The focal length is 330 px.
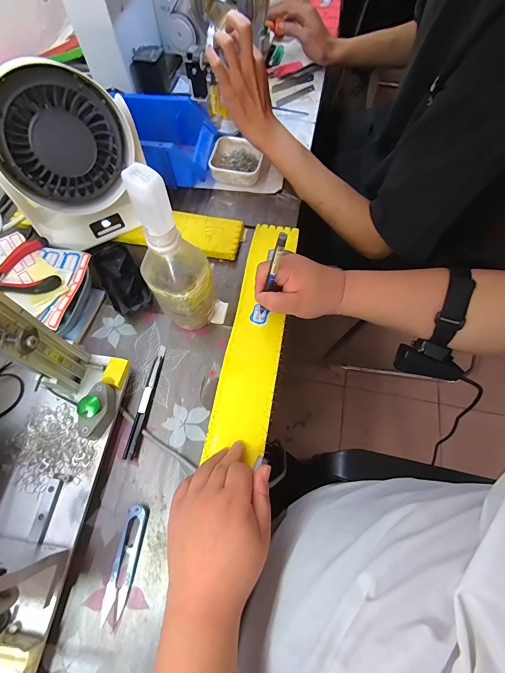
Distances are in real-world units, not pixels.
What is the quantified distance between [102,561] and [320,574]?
221mm

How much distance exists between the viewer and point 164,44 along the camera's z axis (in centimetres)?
57.8

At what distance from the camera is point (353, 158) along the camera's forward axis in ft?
2.31

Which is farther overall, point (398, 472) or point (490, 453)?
point (490, 453)

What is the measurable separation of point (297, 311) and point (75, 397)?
10.94 inches

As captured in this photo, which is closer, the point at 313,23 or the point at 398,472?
the point at 398,472

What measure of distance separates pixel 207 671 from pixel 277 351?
11.32 inches

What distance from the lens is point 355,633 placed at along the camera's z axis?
219 millimetres

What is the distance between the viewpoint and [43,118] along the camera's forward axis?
1.175ft

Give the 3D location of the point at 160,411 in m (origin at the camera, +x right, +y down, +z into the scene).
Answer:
(-0.110, 0.090, 0.394)

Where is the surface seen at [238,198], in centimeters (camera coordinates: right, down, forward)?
(-2.2, -21.9, 52.7)

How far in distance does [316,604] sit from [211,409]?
8.02 inches

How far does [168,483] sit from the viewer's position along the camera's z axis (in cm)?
36.1

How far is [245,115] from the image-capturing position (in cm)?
48.2

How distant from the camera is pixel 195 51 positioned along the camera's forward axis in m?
0.48

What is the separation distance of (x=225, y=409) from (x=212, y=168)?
372mm

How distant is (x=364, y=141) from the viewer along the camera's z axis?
2.279 ft

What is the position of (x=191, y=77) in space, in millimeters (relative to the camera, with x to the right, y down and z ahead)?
(-93, -399, 511)

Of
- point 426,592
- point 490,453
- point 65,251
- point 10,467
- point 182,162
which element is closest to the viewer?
point 426,592

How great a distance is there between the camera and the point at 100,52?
0.49m

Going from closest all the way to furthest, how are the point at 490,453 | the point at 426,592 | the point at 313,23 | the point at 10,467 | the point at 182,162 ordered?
the point at 426,592
the point at 10,467
the point at 182,162
the point at 313,23
the point at 490,453

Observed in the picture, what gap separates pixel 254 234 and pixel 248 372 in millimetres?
216

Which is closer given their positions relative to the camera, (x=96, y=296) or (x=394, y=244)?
(x=96, y=296)
